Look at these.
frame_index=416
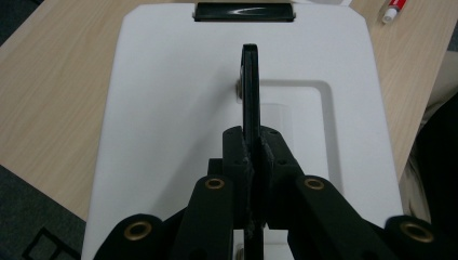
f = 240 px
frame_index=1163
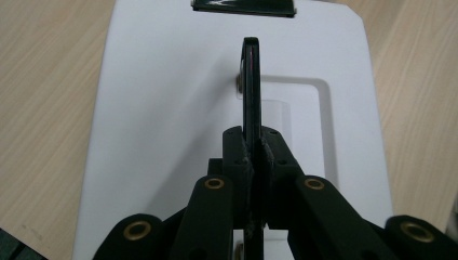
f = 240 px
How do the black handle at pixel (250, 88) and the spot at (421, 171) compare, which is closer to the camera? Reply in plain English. The black handle at pixel (250, 88) is closer.
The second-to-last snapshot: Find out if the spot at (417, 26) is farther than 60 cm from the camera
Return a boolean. false
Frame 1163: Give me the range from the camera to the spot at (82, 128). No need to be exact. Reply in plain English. It's roughly 21 cm from the lens.
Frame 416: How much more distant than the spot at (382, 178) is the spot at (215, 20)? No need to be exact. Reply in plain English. Roughly 4 cm.
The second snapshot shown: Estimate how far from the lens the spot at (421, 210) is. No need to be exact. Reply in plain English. Its depth is about 21 cm.
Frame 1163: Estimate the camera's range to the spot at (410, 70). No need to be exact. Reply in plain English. The camera is 24 cm from the spot at (410, 70).
